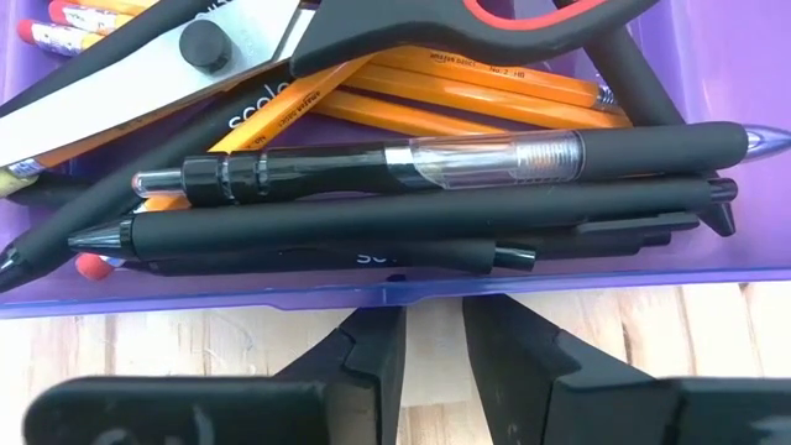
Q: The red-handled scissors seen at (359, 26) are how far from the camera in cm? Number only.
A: 7.8
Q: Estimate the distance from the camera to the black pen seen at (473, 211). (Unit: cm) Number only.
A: 8.4
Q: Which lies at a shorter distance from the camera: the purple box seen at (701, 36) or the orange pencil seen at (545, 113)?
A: orange pencil
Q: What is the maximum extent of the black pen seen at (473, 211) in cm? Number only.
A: 14.7
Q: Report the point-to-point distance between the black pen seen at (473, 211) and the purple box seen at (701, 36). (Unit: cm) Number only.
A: 10.7
